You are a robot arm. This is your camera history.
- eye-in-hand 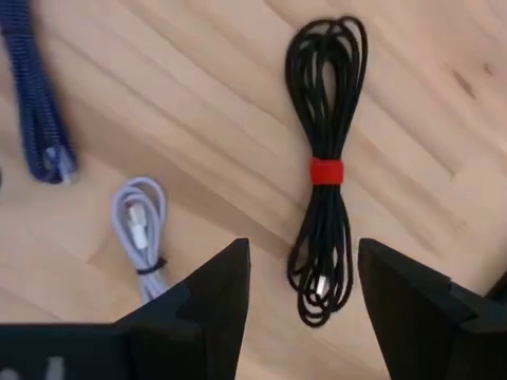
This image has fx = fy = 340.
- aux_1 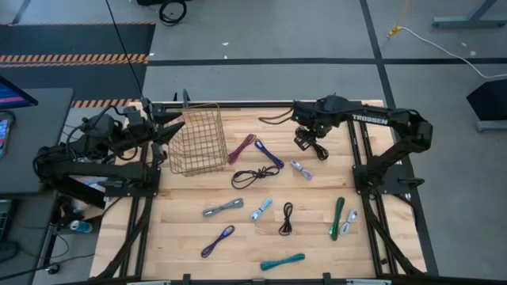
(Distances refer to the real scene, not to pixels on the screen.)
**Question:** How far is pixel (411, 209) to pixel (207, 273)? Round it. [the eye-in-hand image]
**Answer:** around 8 inches

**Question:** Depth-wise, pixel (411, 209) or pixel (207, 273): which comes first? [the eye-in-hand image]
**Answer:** pixel (207, 273)

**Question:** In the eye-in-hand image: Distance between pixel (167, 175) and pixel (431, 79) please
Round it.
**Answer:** around 8 inches

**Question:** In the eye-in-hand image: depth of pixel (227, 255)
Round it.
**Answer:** around 3 inches

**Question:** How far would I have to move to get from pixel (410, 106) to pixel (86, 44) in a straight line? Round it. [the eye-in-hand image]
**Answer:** around 8 inches

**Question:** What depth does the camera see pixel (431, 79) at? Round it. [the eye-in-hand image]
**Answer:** around 9 inches

